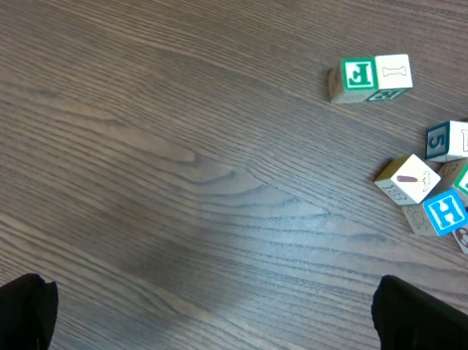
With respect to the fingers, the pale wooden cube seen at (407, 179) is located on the right.
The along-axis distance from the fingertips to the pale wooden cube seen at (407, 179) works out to seven inches.
